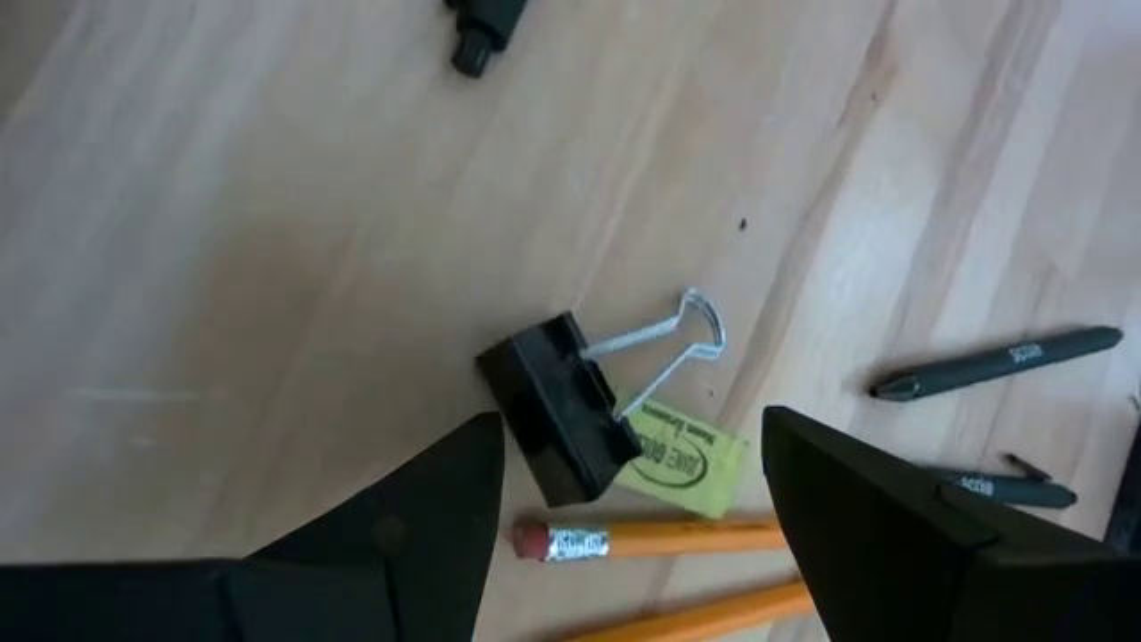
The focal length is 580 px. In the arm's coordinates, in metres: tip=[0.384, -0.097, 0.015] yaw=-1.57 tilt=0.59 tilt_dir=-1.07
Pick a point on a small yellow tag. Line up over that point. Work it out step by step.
Small yellow tag: at (678, 462)
Going straight down, the gripper lands at: (628, 427)
Offset right in the picture ~ 0.019 m
Offset up in the picture ~ -0.012 m
Picture right, in the arm's axes = (cos(yaw), sin(yaw)) = (cos(-1.57), sin(-1.57)) = (0.001, -1.000)
Picture up, in the arm's axes = (-sin(yaw), cos(yaw)) = (1.000, 0.001)
Move = offset right * picture right + offset up * picture up = 0.019 * (0.001, -1.000) + (-0.012) * (1.000, 0.001) = (-0.012, -0.019) m
Goal = tip + move = (0.384, -0.097) + (-0.012, -0.019) = (0.372, -0.116) m
Length of the move = sqrt((-0.012)**2 + (-0.019)**2) = 0.022 m
Lined up before the move (within 0.02 m)? 0.022 >= 0.02, so no
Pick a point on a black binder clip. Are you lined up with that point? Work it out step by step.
Black binder clip: at (562, 409)
Going straight down, the gripper lands at: (628, 427)
Offset right in the picture ~ -0.015 m
Offset up in the picture ~ 0.005 m
Picture right, in the arm's axes = (cos(yaw), sin(yaw)) = (cos(-1.57), sin(-1.57)) = (0.001, -1.000)
Picture up, in the arm's axes = (-sin(yaw), cos(yaw)) = (1.000, 0.001)
Move = offset right * picture right + offset up * picture up = -0.015 * (0.001, -1.000) + 0.005 * (1.000, 0.001) = (0.005, 0.015) m
Goal = tip + move = (0.384, -0.097) + (0.005, 0.015) = (0.389, -0.082) m
Length of the move = sqrt(0.005**2 + 0.015**2) = 0.016 m
Lined up (within 0.02 m)? 0.016 < 0.02, so yes
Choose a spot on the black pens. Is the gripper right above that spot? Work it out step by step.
Black pens: at (999, 362)
Going straight down, the gripper lands at: (628, 427)
Offset right in the picture ~ 0.142 m
Offset up in the picture ~ 0.003 m
Picture right, in the arm's axes = (cos(yaw), sin(yaw)) = (cos(-1.57), sin(-1.57)) = (0.001, -1.000)
Picture up, in the arm's axes = (-sin(yaw), cos(yaw)) = (1.000, 0.001)
Move = offset right * picture right + offset up * picture up = 0.142 * (0.001, -1.000) + 0.003 * (1.000, 0.001) = (0.003, -0.142) m
Goal = tip + move = (0.384, -0.097) + (0.003, -0.142) = (0.387, -0.239) m
Length of the move = sqrt(0.003**2 + (-0.142)**2) = 0.142 m
Lined up (within 0.02 m)? 0.142 >= 0.02, so no
